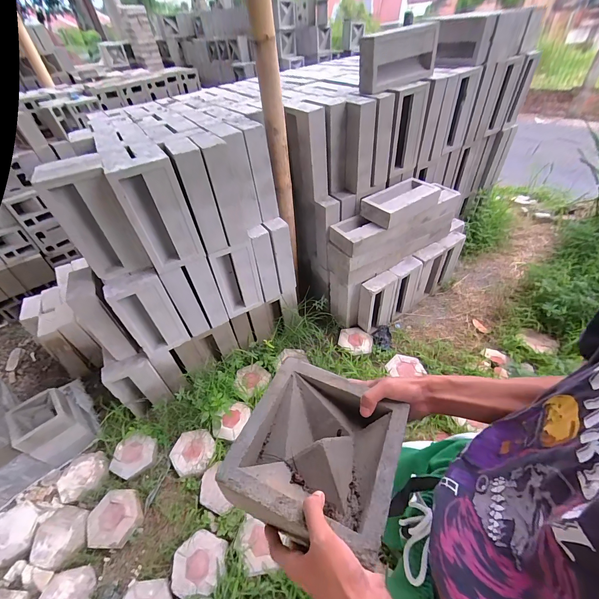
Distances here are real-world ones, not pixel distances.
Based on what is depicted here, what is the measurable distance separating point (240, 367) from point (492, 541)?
1.428 metres

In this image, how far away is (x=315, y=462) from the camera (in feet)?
1.272

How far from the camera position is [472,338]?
1747mm

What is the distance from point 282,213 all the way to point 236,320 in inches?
23.27

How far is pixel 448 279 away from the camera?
2.083 metres

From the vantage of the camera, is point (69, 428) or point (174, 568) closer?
point (174, 568)

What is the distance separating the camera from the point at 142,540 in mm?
1181

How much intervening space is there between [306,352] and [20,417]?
134.9 centimetres

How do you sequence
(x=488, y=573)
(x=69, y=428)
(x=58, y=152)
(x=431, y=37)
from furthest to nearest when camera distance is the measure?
(x=58, y=152)
(x=431, y=37)
(x=69, y=428)
(x=488, y=573)

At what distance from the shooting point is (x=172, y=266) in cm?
117.6

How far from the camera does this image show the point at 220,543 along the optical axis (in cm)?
112.5

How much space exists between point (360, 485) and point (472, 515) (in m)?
0.129

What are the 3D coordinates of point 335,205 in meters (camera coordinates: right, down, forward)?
(0.184, -0.474, 1.493)

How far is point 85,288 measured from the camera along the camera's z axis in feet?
3.733

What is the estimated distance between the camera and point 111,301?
1.081 metres

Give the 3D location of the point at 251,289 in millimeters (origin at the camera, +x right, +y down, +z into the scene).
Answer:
(-242, -48, 1478)

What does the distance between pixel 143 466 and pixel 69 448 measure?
37.1cm

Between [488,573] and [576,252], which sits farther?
[576,252]

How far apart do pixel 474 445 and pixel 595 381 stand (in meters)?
0.186

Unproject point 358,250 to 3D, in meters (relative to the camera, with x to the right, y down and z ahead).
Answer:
(0.294, -0.242, 1.477)

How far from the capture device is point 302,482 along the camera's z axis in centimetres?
38.3

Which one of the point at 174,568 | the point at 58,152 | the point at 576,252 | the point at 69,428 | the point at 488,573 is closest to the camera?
the point at 488,573

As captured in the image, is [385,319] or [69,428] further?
[385,319]
